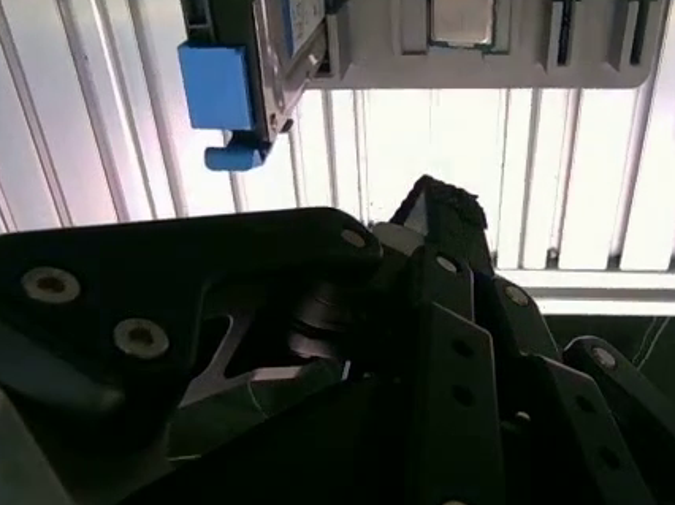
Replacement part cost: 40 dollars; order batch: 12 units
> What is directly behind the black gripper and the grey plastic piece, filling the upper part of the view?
a ribbed, shiny panel
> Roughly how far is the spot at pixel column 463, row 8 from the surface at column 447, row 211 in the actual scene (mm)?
198
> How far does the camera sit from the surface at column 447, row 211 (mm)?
152
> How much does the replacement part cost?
40 dollars
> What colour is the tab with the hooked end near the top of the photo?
The hooked tab is blue.
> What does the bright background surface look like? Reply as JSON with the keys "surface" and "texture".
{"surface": "pale metallic panel", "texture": "ribbed"}
